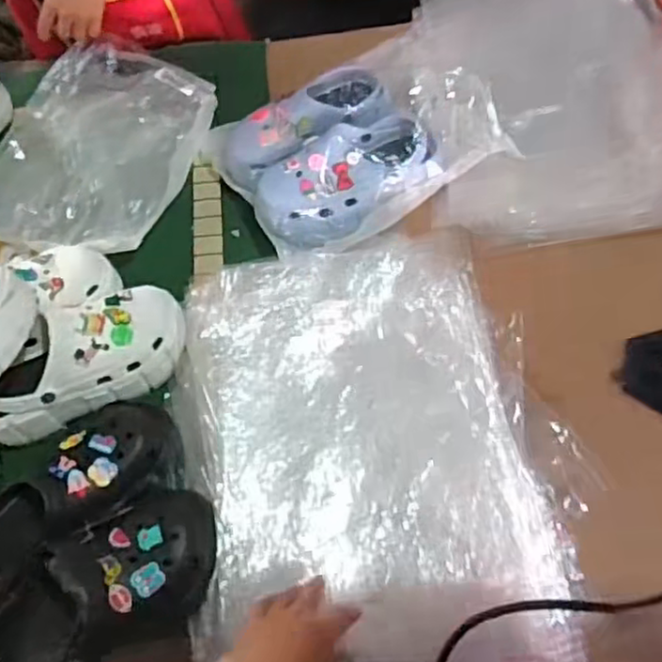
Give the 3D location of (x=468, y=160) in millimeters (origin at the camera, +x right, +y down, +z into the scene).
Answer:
(169, -211, 818)

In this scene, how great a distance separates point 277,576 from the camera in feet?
2.11

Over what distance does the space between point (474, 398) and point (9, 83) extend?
84.9 cm

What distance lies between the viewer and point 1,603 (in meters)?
0.61

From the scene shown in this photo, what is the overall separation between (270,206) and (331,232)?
8.1 cm

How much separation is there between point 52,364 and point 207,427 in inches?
6.99

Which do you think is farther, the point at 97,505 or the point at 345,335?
the point at 345,335

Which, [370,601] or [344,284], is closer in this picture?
[370,601]

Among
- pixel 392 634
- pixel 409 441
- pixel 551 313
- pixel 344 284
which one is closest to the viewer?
pixel 392 634

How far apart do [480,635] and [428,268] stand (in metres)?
0.37

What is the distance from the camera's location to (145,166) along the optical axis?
34.74 inches

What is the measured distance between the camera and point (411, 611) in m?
0.63

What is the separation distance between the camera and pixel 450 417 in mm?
687

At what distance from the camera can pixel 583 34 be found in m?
0.90

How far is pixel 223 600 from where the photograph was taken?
2.071 ft

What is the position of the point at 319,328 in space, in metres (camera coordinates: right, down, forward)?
(-0.013, -0.004, 0.743)

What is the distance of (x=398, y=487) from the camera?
0.68 m

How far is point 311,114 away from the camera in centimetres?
82.6

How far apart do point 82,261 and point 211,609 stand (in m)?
0.42

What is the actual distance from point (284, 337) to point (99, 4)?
0.49 metres

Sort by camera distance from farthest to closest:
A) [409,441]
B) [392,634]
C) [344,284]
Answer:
1. [344,284]
2. [409,441]
3. [392,634]

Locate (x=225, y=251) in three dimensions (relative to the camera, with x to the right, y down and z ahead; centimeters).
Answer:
(-13.7, -10.5, 86.1)

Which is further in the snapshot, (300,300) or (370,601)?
(300,300)
